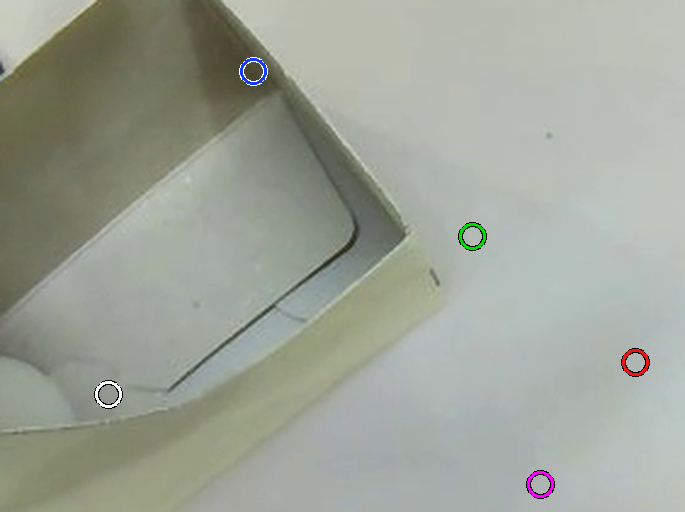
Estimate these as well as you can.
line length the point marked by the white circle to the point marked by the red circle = 156 millimeters.
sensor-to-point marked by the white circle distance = 261 millimeters.
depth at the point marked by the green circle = 248 millimeters.
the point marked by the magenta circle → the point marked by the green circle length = 72 millimeters.
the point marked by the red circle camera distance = 231 millimeters.
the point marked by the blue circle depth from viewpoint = 244 millimeters.
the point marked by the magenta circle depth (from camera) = 230 millimeters.
